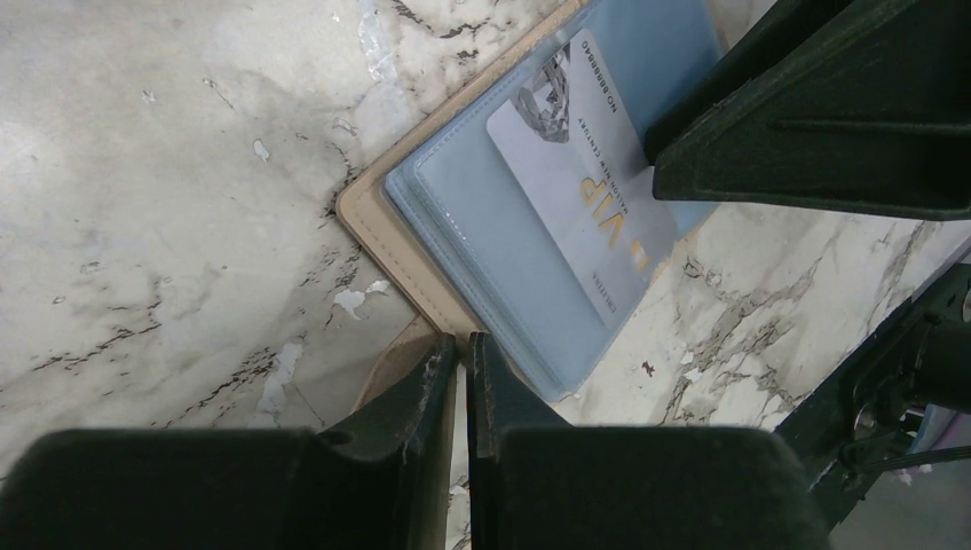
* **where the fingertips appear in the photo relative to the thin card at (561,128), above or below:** Below.
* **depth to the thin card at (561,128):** 0.153 metres.
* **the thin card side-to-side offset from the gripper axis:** 0.030 metres to the right.
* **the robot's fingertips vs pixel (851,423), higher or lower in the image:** Higher.
